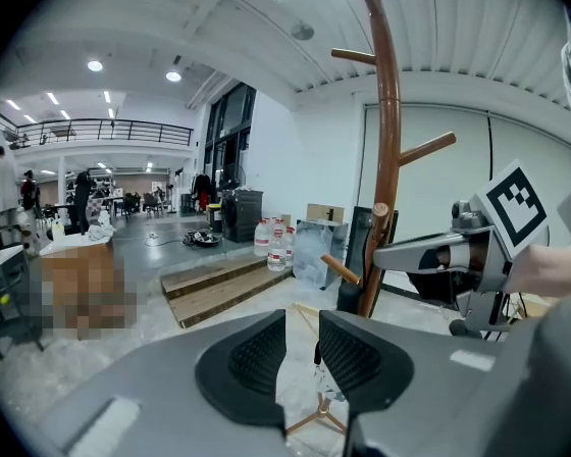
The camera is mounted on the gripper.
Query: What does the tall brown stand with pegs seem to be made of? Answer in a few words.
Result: Brown wood
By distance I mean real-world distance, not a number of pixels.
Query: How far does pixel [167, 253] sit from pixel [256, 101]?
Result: 3.37 meters
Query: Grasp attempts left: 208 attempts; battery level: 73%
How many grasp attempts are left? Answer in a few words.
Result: 208 attempts
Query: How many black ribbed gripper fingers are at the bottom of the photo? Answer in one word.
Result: Two
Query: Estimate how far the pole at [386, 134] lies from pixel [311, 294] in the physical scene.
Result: 1.71 meters
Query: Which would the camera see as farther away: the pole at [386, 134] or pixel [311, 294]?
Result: pixel [311, 294]
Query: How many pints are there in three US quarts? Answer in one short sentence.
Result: There are six pints in three US quarts.
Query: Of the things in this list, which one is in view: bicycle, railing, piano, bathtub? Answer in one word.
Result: Railing
